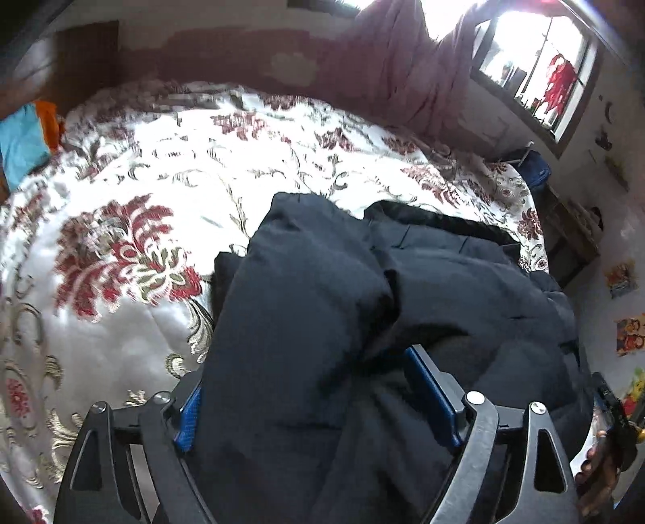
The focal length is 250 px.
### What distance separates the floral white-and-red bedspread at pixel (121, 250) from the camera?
It's about 172 mm away.

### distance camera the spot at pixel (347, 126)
678 mm from the camera.

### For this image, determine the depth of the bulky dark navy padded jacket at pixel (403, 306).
The depth is 144 mm.

